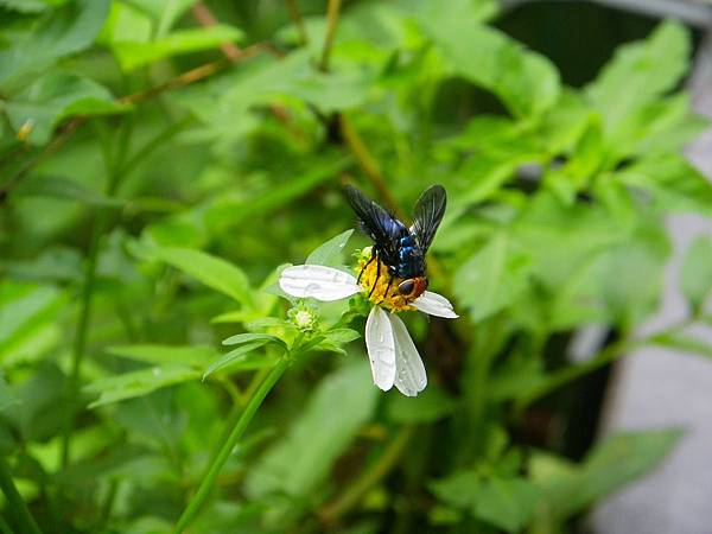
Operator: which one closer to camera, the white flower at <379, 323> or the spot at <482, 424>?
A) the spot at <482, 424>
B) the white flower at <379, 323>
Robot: B) the white flower at <379, 323>
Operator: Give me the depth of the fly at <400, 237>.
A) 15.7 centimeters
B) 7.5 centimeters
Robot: A) 15.7 centimeters
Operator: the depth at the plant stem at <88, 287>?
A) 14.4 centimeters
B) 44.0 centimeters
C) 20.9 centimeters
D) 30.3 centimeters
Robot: C) 20.9 centimeters
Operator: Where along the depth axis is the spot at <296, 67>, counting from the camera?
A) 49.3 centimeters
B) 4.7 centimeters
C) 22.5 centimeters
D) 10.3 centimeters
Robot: C) 22.5 centimeters
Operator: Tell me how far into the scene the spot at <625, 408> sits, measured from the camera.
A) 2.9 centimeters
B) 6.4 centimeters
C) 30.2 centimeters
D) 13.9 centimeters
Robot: C) 30.2 centimeters
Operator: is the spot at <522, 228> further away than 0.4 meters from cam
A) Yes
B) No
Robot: B) No
